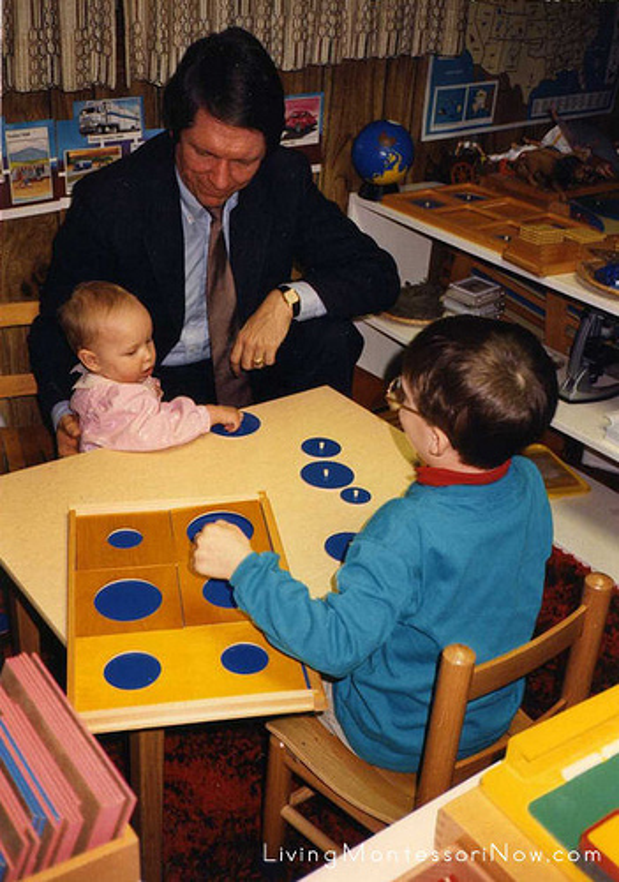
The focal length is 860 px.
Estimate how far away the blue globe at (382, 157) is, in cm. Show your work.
Edges: (382, 119), (382, 187)
Physical size ≈ 21.9 cm
Apparent size = 187 - 119 = 68 px
Distance from the camera = focal length × physical size / apparent size = 860 × 21.9 / 68 = 277.0 cm
